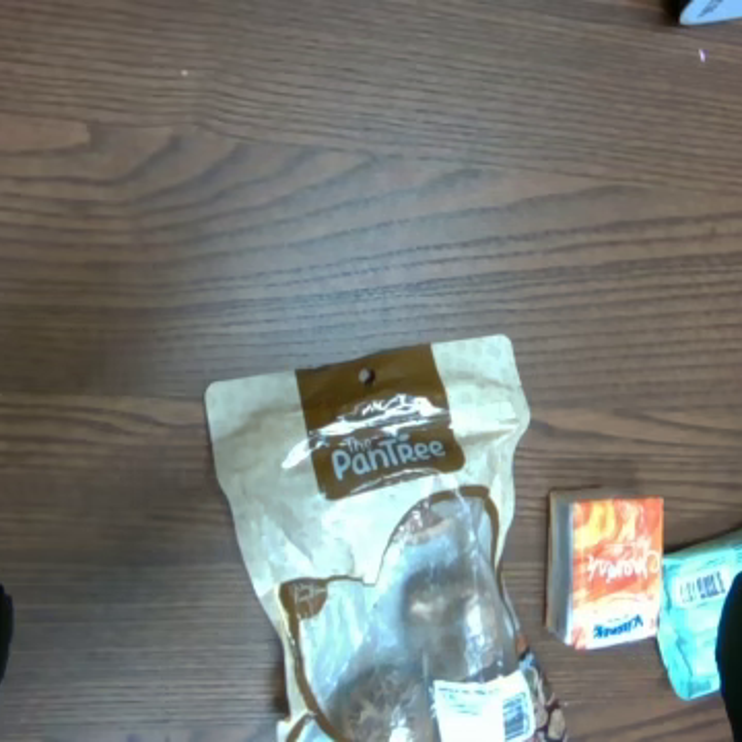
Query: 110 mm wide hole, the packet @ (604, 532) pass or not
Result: Yes.
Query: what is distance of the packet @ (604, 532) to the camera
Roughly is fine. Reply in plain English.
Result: The distance between the lens and the packet @ (604, 532) is 332 mm.
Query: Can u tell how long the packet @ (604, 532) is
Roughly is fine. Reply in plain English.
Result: The longest visible dimension of the packet @ (604, 532) is 77 mm.
